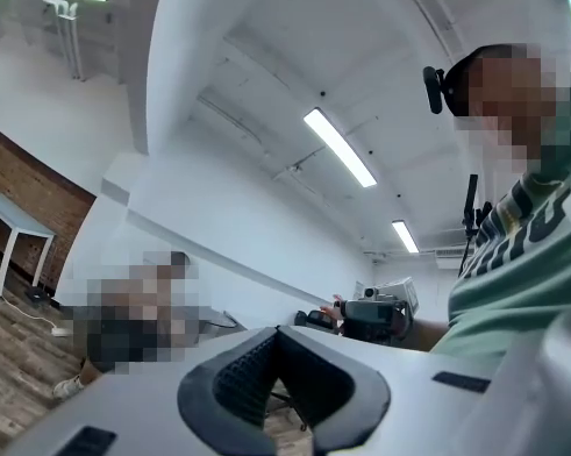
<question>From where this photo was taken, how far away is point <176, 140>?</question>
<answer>I'd estimate 2.10 meters.</answer>
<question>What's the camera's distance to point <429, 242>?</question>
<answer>Estimated at 3.73 meters.</answer>
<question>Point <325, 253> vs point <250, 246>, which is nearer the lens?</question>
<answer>Point <250, 246> is the nearer one.</answer>
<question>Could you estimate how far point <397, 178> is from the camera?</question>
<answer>Somewhere near 2.60 meters.</answer>
